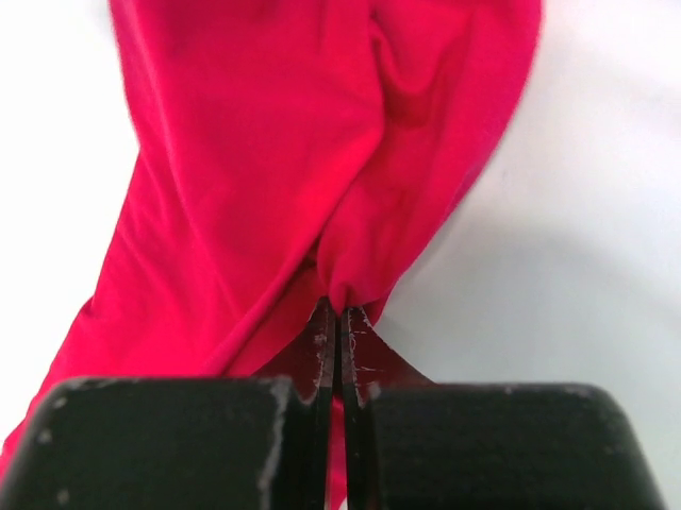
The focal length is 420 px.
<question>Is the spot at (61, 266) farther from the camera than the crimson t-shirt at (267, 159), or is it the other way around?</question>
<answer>The spot at (61, 266) lies farther out.</answer>
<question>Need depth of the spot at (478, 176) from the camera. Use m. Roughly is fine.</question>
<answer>0.13 metres.</answer>
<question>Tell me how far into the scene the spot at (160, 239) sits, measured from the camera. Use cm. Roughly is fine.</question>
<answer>About 19 centimetres.</answer>
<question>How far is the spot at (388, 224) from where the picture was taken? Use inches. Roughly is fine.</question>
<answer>Roughly 5 inches.</answer>
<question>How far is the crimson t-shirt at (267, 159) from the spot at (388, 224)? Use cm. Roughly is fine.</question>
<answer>Looks like 5 centimetres.</answer>
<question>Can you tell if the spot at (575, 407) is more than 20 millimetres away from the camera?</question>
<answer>yes</answer>
